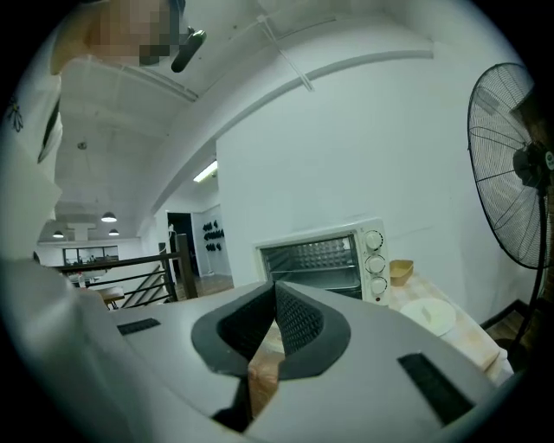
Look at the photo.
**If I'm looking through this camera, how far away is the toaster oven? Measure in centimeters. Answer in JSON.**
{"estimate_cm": 58.9}

